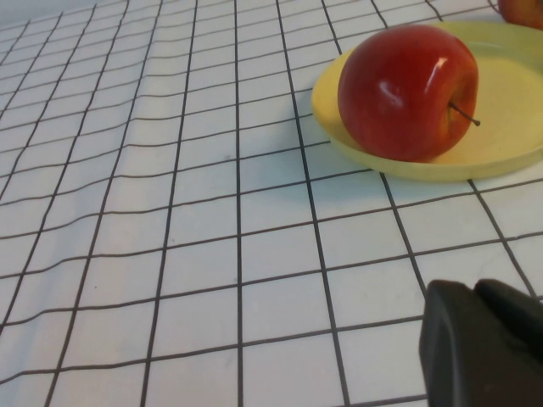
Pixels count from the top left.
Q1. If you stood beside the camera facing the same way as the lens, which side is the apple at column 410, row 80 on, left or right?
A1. Right

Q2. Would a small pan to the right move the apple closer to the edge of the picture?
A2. No

